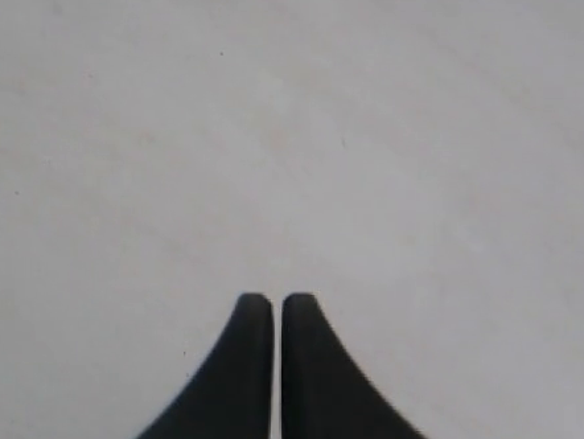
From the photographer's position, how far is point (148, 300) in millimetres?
387

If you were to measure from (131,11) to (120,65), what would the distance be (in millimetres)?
38

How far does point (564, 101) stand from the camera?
490 millimetres

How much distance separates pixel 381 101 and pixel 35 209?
0.772 ft

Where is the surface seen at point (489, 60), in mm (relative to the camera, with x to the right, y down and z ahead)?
(147, -118, 479)

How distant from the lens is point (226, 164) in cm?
41.3

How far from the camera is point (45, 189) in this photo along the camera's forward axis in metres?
0.382

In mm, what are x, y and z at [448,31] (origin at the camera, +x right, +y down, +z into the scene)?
(116, -139, 473)

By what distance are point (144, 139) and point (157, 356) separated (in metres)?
0.130

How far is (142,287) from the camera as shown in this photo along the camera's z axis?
0.387 meters

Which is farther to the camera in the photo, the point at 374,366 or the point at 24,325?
the point at 374,366

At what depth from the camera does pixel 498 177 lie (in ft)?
1.521

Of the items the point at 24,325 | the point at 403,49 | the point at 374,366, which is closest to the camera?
the point at 24,325

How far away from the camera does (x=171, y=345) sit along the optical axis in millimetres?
386

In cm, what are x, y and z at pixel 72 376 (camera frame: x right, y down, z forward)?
(-12.2, 8.6, 37.0)

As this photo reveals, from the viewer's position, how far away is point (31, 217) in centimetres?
37.8

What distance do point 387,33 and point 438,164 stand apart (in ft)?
0.331

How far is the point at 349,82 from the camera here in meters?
0.445

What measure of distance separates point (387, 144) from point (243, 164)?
0.336 ft

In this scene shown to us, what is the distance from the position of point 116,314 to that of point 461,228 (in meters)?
0.232

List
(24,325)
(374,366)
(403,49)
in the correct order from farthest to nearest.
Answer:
(403,49)
(374,366)
(24,325)

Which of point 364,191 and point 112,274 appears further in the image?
point 364,191
